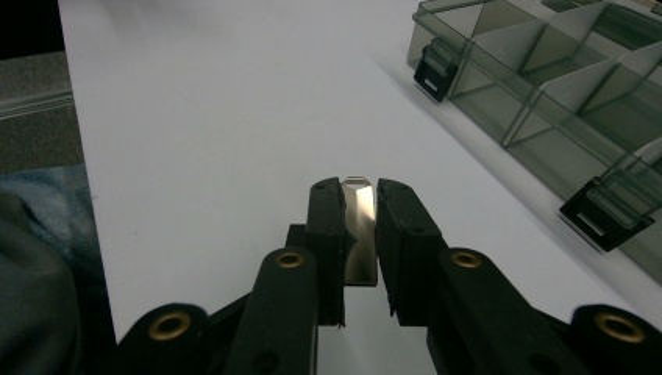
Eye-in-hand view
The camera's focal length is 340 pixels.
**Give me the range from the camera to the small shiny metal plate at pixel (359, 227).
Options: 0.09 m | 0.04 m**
0.09 m

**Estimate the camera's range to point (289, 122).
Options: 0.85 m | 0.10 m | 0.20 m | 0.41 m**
0.20 m

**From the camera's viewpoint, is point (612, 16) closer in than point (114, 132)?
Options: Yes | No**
No

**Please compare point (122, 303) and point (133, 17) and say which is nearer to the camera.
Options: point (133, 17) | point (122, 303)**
point (122, 303)

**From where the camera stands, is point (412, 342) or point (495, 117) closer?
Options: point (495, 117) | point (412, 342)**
point (412, 342)

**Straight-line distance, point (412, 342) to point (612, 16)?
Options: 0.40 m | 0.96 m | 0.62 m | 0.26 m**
0.26 m

